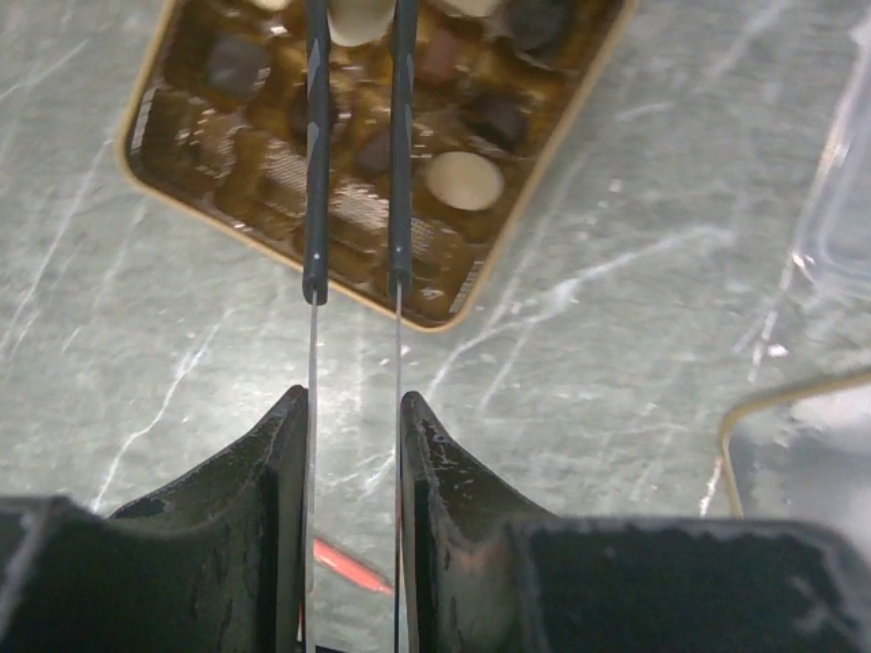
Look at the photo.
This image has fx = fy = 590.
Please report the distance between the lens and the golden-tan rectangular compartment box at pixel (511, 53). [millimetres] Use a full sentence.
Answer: The golden-tan rectangular compartment box at pixel (511, 53) has a depth from the camera of 259 millimetres.
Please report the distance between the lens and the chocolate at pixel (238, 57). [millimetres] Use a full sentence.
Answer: The chocolate at pixel (238, 57) has a depth from the camera of 267 millimetres.
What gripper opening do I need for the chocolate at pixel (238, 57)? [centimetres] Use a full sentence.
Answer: The physical width of the chocolate at pixel (238, 57) comes out to 2.7 centimetres.
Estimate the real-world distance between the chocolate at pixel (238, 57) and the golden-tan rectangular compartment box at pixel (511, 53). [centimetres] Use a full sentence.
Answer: The 3D distance between the chocolate at pixel (238, 57) and the golden-tan rectangular compartment box at pixel (511, 53) comes to 12.3 centimetres.
